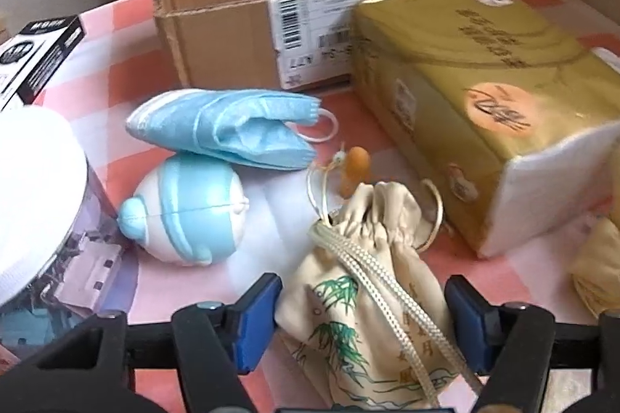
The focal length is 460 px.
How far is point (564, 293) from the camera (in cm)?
17.8
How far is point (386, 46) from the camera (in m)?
0.209
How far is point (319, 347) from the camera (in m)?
0.129
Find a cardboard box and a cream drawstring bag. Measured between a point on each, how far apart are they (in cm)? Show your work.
Cardboard box: pixel (224, 29), depth ~ 21.5 cm
Cream drawstring bag: pixel (364, 321), depth ~ 12.5 cm
Offset in the image plane ~ 13.4 cm
Depth offset = 21.5 - 12.5 = 9.0 cm
Total distance = sqrt(offset in the image plane**2 + depth offset**2) = sqrt(13.4**2 + 9.0**2) = 16.1 cm
